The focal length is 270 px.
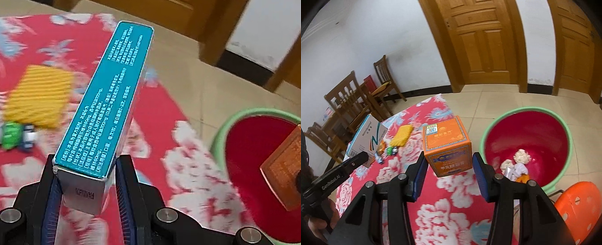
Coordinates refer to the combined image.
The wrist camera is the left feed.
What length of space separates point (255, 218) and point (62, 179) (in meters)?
0.587

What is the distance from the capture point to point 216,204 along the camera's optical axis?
0.276m

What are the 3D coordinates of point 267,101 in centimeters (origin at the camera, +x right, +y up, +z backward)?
(69.9, 10.8, -152.3)

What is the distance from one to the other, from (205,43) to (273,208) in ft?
3.762

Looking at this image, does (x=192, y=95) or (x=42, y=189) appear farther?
(x=192, y=95)

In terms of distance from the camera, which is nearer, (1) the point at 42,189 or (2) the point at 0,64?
(1) the point at 42,189

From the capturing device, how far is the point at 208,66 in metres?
1.518

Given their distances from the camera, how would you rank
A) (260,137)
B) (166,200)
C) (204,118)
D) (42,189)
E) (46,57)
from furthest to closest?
1. (204,118)
2. (260,137)
3. (46,57)
4. (166,200)
5. (42,189)

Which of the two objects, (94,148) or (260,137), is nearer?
(94,148)

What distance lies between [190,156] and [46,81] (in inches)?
7.05

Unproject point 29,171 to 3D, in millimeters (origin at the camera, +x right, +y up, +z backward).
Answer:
(-105, -46, -224)

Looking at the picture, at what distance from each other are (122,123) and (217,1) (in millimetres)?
1558

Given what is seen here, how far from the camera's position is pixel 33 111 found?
9.67 inches

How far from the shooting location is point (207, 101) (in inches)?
51.87

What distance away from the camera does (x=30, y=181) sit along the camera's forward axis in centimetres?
21.9

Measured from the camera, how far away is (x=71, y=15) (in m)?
0.406

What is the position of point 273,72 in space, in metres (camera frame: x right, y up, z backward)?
(0.747, 0.269, -1.508)

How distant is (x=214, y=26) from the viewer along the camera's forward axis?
1414mm

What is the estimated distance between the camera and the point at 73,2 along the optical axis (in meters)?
1.419

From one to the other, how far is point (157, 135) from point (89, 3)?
1.475m

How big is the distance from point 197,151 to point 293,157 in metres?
0.140

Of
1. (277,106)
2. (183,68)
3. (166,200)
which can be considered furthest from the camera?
(277,106)

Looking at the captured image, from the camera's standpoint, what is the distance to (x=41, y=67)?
11.32 inches
